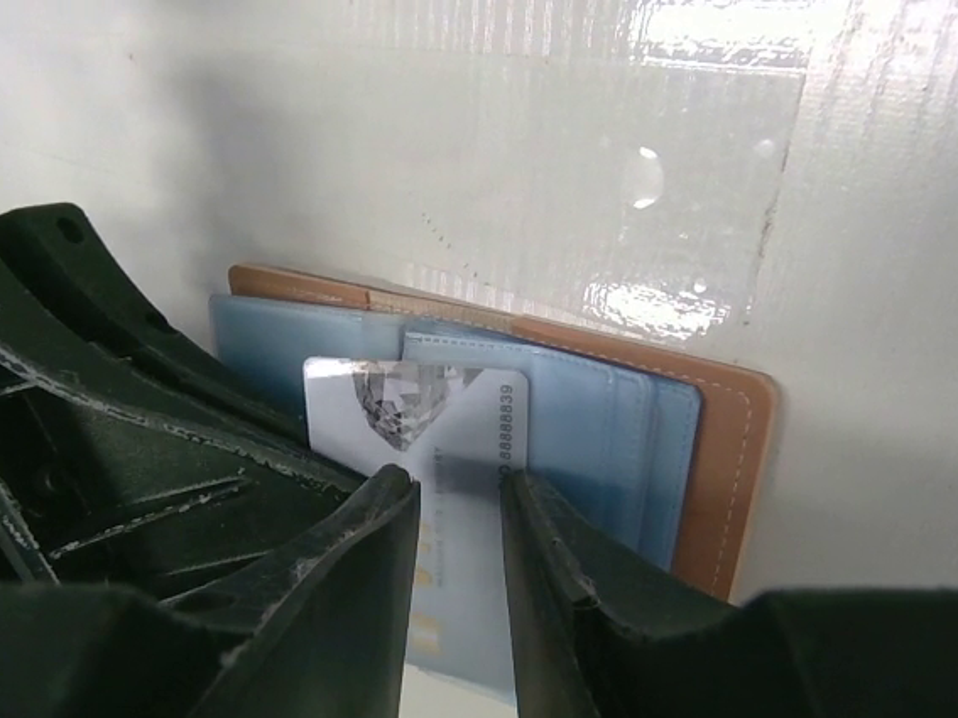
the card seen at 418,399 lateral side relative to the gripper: left
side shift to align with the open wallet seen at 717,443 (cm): right: 5
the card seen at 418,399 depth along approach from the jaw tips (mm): 19
